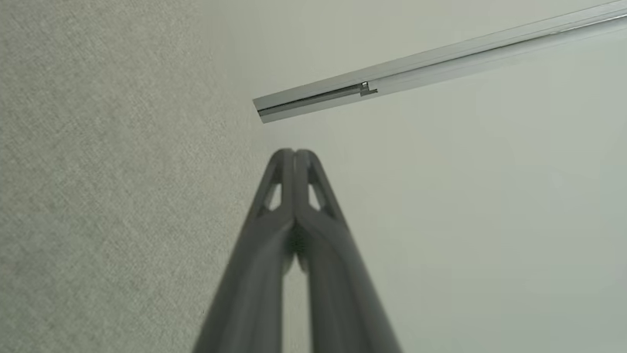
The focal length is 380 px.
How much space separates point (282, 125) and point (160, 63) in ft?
1.80

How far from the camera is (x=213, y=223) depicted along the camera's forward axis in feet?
0.97

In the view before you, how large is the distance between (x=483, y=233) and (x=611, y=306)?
0.39m

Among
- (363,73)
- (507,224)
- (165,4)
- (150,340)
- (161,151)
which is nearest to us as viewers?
(150,340)

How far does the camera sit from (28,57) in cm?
17.5

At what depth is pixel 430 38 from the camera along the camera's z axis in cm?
68.0

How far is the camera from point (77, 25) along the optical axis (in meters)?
0.21

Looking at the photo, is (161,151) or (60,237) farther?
(161,151)

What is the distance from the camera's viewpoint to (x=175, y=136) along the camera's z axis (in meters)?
0.27

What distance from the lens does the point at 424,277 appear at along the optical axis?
100.8 centimetres

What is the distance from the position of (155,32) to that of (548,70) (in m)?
0.71

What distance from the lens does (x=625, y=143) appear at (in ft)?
2.47

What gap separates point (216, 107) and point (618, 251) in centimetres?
98.4

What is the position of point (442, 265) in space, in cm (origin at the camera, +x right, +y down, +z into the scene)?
(32.0, 21.8, 98.0)

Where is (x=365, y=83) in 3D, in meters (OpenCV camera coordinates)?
(0.104, -0.186, 0.749)

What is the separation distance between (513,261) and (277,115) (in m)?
0.66

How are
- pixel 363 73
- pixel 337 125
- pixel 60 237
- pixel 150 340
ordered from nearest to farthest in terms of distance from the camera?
pixel 60 237 → pixel 150 340 → pixel 363 73 → pixel 337 125

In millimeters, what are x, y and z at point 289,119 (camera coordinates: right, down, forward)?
(-52, -123, 810)

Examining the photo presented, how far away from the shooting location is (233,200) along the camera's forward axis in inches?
13.08

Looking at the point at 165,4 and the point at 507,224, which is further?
the point at 507,224

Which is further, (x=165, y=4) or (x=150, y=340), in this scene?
(x=165, y=4)

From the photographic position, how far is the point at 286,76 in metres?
0.75

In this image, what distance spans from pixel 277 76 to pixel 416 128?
30.7 cm
